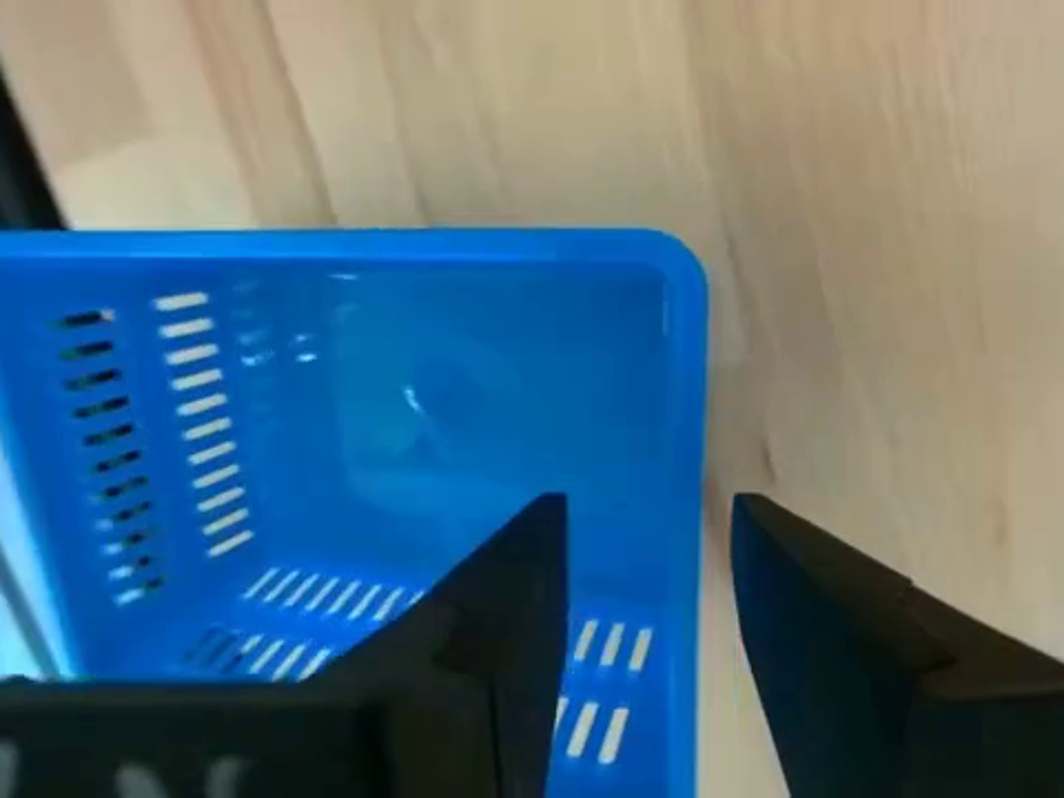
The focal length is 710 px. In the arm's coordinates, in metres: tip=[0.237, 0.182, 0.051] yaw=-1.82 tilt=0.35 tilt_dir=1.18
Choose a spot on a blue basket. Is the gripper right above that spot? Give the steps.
Blue basket: pixel (298, 400)
Spot straight below the gripper: (725, 400)
Error right in the image ≈ -0.111 m
Error up in the image ≈ -0.009 m
Image right, in the arm's axes = (cos(yaw), sin(yaw)) = (cos(-1.82), sin(-1.82)) = (-0.247, -0.969)
Image up, in the arm's axes = (-sin(yaw), cos(yaw)) = (0.969, -0.247)
Move = error right · image right + error up · image up = -0.111 · (-0.247, -0.969) + (-0.009) · (0.969, -0.247) = (0.019, 0.110) m
Goal = tip + move = (0.237, 0.182) + (0.019, 0.110) = (0.256, 0.292) m
Length of the move = √(0.019² + 0.110²) = 0.112 m
Lined up (within 0.02 m)? 0.112 ≥ 0.02, so no
